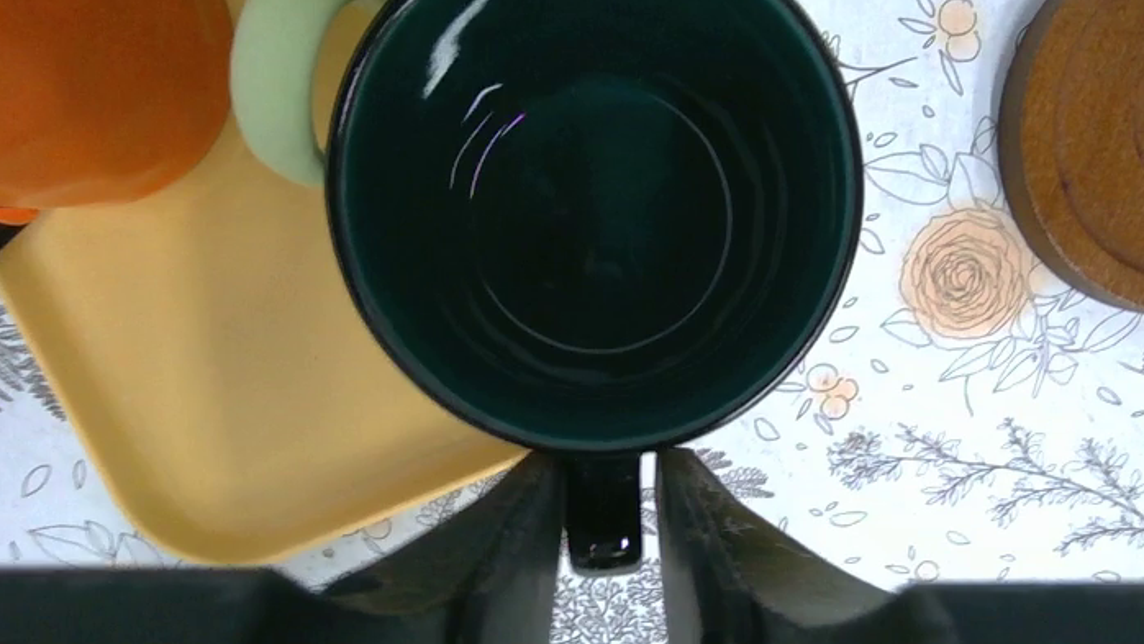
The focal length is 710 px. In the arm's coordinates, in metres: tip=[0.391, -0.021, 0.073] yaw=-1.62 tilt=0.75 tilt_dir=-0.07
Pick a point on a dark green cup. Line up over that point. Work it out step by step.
Dark green cup: at (594, 202)
Where the gripper would land: (609, 463)
Offset right in the image ≈ -0.003 m
Offset up in the image ≈ 0.053 m
Image right, in the arm's axes = (cos(yaw), sin(yaw)) = (cos(-1.62), sin(-1.62)) = (-0.049, -0.999)
Image up, in the arm's axes = (-sin(yaw), cos(yaw)) = (0.999, -0.049)
Move = offset right * image right + offset up * image up = -0.003 * (-0.049, -0.999) + 0.053 * (0.999, -0.049) = (0.053, 0.000) m
Target = tip + move = (0.391, -0.021) + (0.053, 0.000) = (0.444, -0.021) m
Distance to move = sqrt(0.053^2 + 0.000^2) = 0.053 m
Lined up before moving (within 0.02 m)? 0.053 >= 0.02, so no
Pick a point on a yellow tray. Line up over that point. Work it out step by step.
Yellow tray: at (167, 449)
Where the gripper would land: (609, 463)
Offset right in the image ≈ -0.131 m
Offset up in the image ≈ -0.012 m
Image right, in the arm's axes = (cos(yaw), sin(yaw)) = (cos(-1.62), sin(-1.62)) = (-0.049, -0.999)
Image up, in the arm's axes = (-sin(yaw), cos(yaw)) = (0.999, -0.049)
Move = offset right * image right + offset up * image up = -0.131 * (-0.049, -0.999) + (-0.012) * (0.999, -0.049) = (-0.006, 0.131) m
Target = tip + move = (0.391, -0.021) + (-0.006, 0.131) = (0.385, 0.110) m
Distance to move = sqrt((-0.006)^2 + 0.131^2) = 0.131 m
Lined up before moving (within 0.02 m)? 0.131 >= 0.02, so no
